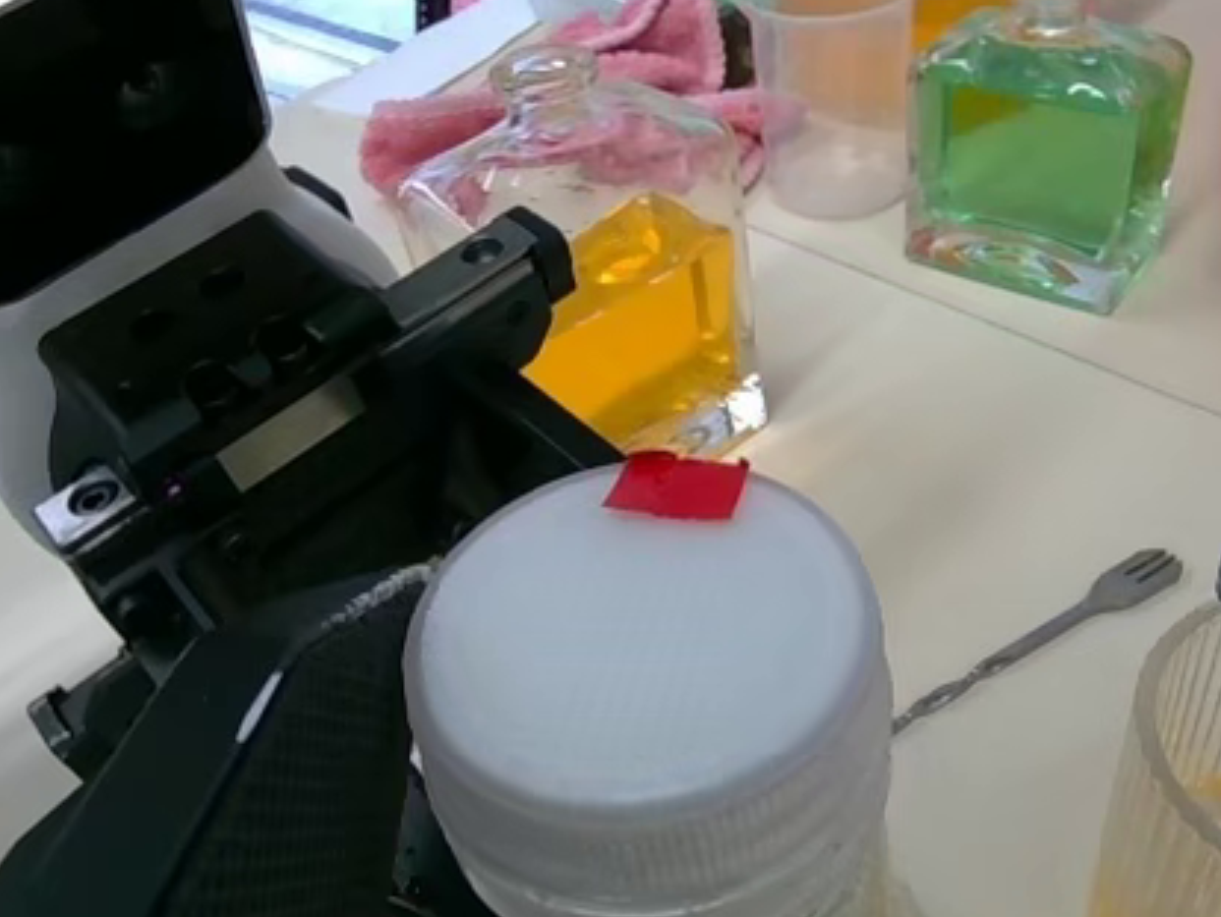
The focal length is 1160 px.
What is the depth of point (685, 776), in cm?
7.7
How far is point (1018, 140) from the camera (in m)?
0.413
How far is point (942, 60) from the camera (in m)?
0.417
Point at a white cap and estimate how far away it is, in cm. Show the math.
Position in the image: (653, 697)
Edge pixels: (411, 719), (889, 719)
Apparent size = 889 - 411 = 478 px
Physical size ≈ 3.5 cm
Distance = focal length × physical size / apparent size = 1160 × 3.5 / 478 = 8.5 cm
